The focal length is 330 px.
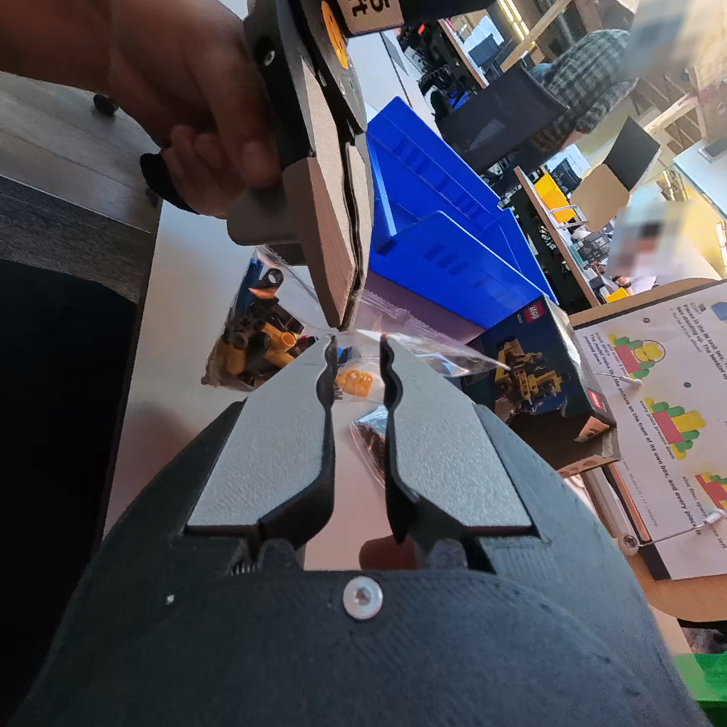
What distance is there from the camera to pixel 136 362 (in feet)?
0.587

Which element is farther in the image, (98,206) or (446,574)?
(98,206)

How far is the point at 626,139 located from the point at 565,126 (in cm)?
53.4

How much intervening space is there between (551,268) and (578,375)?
2.000 m

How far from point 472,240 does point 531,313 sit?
3.98 inches

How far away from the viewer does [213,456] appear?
0.252 feet

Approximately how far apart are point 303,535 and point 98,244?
1189 mm

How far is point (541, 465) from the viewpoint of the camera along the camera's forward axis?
77 mm

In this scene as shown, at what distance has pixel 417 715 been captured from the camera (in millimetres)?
38

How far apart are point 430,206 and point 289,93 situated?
464 mm

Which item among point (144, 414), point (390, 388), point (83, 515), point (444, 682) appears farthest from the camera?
point (83, 515)

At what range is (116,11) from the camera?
145 mm

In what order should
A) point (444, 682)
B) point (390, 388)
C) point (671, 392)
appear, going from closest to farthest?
point (444, 682), point (390, 388), point (671, 392)

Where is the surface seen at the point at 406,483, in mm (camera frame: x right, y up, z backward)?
(9, -26, -71)

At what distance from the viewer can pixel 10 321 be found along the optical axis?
27.6cm

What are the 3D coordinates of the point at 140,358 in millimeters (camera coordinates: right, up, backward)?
(-123, 2, -182)

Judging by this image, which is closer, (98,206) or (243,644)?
(243,644)

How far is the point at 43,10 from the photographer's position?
149 millimetres

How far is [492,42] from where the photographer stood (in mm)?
3853

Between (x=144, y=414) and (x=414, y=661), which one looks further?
(x=144, y=414)

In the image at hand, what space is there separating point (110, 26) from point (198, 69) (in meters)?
0.054

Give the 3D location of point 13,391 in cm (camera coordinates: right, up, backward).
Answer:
(-27.2, -2.2, -25.5)

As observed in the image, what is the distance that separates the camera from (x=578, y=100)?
2069 mm
